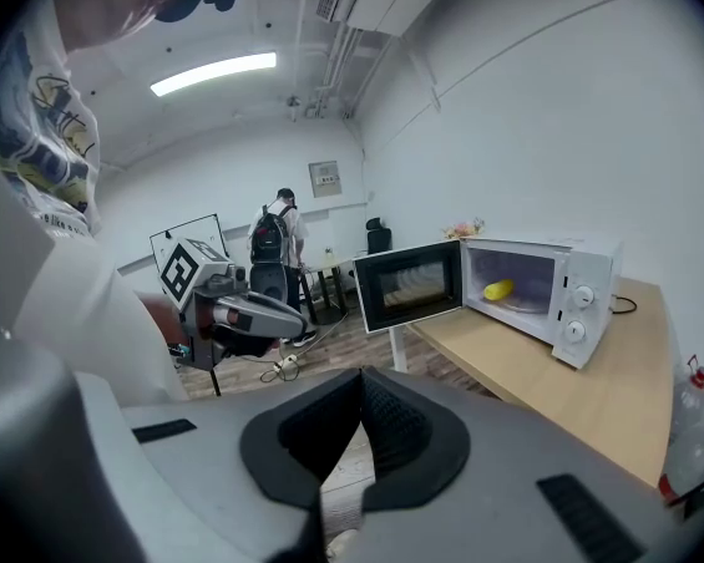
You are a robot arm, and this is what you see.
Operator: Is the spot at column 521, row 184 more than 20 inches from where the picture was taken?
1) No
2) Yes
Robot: 2) Yes
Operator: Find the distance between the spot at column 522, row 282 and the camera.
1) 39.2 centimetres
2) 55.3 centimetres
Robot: 2) 55.3 centimetres
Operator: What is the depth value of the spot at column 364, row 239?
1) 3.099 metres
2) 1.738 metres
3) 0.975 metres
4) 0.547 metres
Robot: 1) 3.099 metres
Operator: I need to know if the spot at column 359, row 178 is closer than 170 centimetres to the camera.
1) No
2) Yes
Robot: 1) No
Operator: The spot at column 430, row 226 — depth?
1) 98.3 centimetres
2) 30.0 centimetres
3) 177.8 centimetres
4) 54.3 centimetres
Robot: 3) 177.8 centimetres
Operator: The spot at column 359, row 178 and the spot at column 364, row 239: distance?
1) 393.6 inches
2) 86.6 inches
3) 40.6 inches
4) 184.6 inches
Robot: 3) 40.6 inches
